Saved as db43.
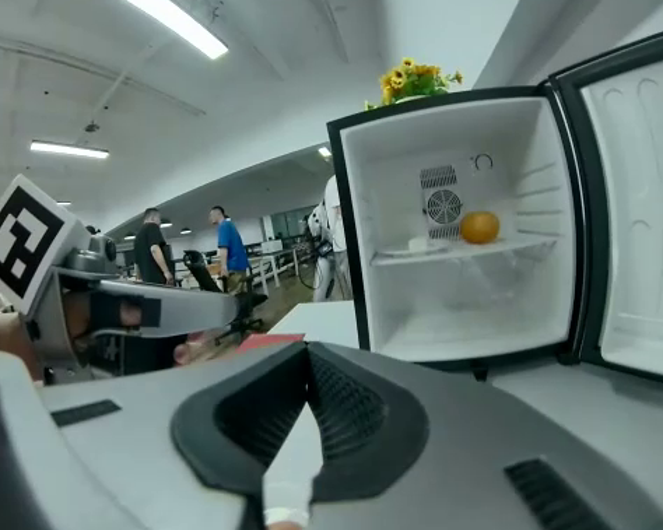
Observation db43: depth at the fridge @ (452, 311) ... 0.5m.
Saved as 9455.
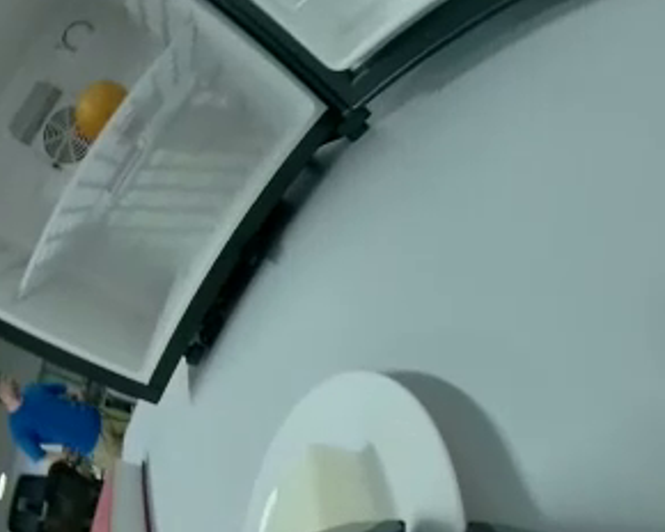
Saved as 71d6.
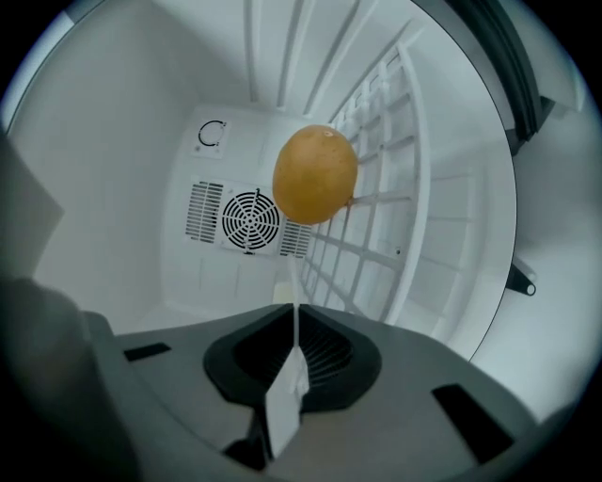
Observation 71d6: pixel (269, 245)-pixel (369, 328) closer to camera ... Pixel (369, 328).
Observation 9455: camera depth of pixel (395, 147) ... 0.3m.
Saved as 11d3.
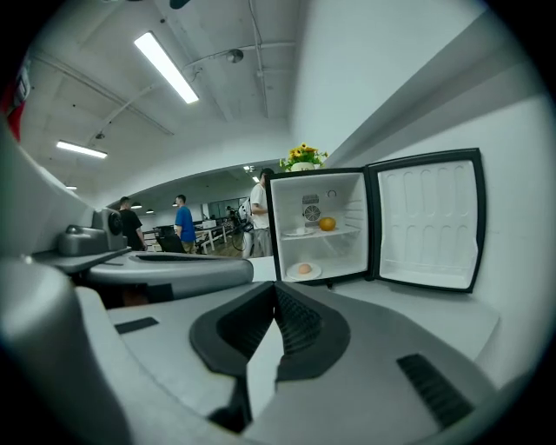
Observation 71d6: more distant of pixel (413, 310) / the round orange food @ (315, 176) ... Pixel (413, 310).
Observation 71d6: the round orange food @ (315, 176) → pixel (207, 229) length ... 0.2m.
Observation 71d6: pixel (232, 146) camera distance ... 0.2m.
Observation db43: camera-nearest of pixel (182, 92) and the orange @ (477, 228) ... The orange @ (477, 228).
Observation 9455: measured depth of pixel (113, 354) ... 0.4m.
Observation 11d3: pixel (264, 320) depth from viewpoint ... 0.1m.
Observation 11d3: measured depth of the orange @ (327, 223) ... 0.6m.
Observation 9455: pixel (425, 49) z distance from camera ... 0.3m.
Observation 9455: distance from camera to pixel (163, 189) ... 0.6m.
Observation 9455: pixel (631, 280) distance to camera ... 0.1m.
